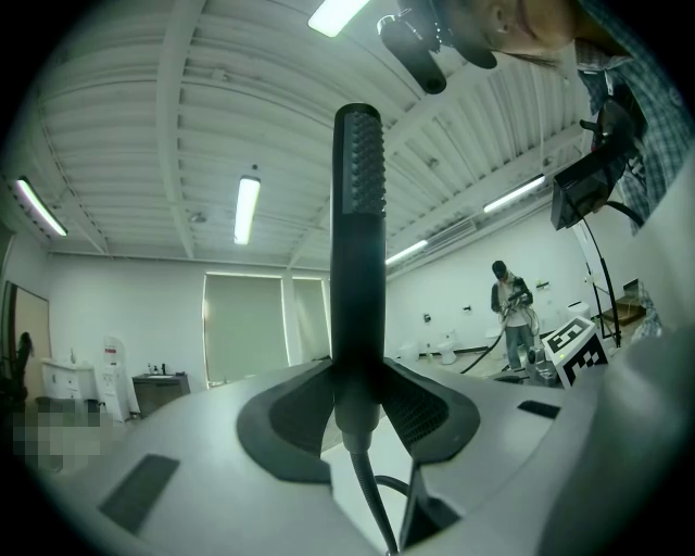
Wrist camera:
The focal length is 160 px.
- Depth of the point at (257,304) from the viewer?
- Roughly 3.13 m
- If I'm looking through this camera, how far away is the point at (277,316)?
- Roughly 3.29 m
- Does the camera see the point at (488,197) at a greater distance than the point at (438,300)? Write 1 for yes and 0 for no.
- 0
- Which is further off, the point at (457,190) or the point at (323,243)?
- The point at (323,243)
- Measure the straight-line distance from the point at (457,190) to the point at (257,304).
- Roughly 4.29 m
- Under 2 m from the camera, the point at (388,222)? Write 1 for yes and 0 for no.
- 0
